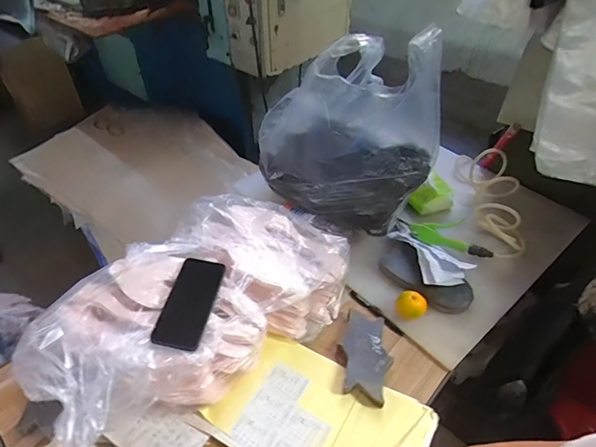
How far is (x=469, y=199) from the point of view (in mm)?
1023

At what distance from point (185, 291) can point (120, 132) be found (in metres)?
1.165

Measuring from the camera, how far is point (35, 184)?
4.811 ft

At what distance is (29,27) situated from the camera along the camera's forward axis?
135.7cm

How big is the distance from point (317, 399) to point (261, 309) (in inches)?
7.14

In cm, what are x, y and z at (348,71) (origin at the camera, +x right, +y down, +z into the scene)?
(9.2, -27.7, 73.4)

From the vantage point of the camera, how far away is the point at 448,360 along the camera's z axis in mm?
729

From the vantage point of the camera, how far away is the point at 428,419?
65.2 cm

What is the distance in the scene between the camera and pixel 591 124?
2.425ft

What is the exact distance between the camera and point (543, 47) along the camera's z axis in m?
0.754

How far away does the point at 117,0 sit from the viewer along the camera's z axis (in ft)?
4.685

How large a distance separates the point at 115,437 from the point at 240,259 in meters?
0.334

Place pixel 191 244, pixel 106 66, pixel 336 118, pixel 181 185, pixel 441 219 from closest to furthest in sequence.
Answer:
pixel 191 244 → pixel 336 118 → pixel 441 219 → pixel 181 185 → pixel 106 66

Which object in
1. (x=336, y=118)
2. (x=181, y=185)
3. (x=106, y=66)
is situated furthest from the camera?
(x=106, y=66)

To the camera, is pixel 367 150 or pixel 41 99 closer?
pixel 367 150

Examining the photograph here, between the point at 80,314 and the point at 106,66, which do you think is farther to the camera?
the point at 106,66

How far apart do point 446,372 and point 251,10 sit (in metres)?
1.089

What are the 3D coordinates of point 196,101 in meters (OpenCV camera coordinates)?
(-0.455, -0.549, 1.816)

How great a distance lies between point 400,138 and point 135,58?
1567mm

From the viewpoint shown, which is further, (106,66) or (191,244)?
(106,66)

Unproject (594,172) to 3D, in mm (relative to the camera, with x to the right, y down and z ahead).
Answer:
(527, -91, 717)

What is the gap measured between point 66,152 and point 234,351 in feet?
4.198

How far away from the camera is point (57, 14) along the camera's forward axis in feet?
4.623
